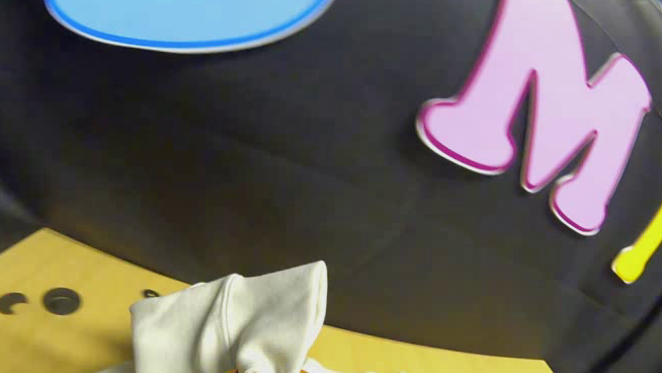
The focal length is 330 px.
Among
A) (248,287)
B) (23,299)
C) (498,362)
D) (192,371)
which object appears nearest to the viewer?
(192,371)

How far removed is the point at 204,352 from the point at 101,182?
0.276 meters

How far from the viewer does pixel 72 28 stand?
0.639 ft

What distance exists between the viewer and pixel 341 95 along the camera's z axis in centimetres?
27.1

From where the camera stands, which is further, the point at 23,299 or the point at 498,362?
the point at 498,362

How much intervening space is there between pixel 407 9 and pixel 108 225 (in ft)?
1.379

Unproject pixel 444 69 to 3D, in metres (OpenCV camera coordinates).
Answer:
(0.105, -0.120, 0.264)

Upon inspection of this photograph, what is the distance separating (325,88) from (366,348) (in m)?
0.385

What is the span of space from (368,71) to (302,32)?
0.066 m

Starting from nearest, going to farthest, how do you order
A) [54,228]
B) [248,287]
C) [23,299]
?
[248,287], [23,299], [54,228]

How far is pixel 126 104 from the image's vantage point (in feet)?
0.840

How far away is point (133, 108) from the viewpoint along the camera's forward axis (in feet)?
0.849

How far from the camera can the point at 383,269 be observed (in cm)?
36.5

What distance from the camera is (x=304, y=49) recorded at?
250 mm

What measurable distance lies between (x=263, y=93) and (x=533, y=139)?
0.893ft

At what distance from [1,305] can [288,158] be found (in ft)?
1.261

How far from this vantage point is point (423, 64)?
0.262 metres

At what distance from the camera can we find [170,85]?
9.95 inches

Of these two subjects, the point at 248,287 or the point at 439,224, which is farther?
the point at 439,224

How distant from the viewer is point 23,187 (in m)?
0.284

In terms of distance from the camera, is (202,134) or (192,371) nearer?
(192,371)

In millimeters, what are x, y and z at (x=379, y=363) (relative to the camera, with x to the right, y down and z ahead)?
(78, 272, 386)

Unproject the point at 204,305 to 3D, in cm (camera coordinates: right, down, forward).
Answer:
(-6.5, 7.1, 15.0)
